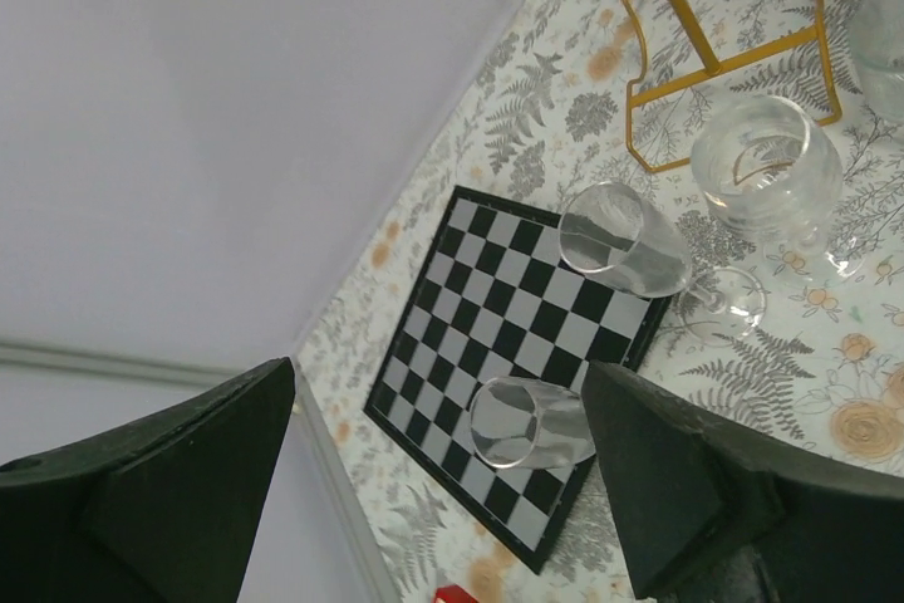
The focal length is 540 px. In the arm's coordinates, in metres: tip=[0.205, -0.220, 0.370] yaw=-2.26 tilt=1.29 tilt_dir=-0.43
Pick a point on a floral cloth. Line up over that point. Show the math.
Floral cloth: at (849, 380)
Spot straight below the gripper: (758, 444)
Error right in the picture: about 0.065 m
Error up in the picture: about 0.041 m
Picture right, in the arm's axes = (cos(yaw), sin(yaw)) = (cos(-2.26), sin(-2.26)) = (-0.636, -0.772)
Picture up, in the arm's axes = (-sin(yaw), cos(yaw)) = (0.772, -0.636)
Move = error right * picture right + error up * picture up = 0.065 * (-0.636, -0.772) + 0.041 * (0.772, -0.636) = (-0.010, -0.076) m
Goal = tip + move = (0.205, -0.220) + (-0.010, -0.076) = (0.195, -0.296) m
Distance to move = sqrt((-0.010)^2 + (-0.076)^2) = 0.077 m
Already lined up (within 0.02 m)? 0.077 >= 0.02, so no
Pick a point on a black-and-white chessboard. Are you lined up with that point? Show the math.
Black-and-white chessboard: at (509, 314)
Spot straight below the gripper: (758, 444)
Error right in the picture: about -0.214 m
Error up in the picture: about 0.142 m
Picture right, in the arm's axes = (cos(yaw), sin(yaw)) = (cos(-2.26), sin(-2.26)) = (-0.636, -0.772)
Picture up, in the arm's axes = (-sin(yaw), cos(yaw)) = (0.772, -0.636)
Move = error right * picture right + error up * picture up = -0.214 * (-0.636, -0.772) + 0.142 * (0.772, -0.636) = (0.246, 0.075) m
Goal = tip + move = (0.205, -0.220) + (0.246, 0.075) = (0.451, -0.145) m
Distance to move = sqrt(0.246^2 + 0.075^2) = 0.257 m
Lined up (within 0.02 m)? 0.257 >= 0.02, so no
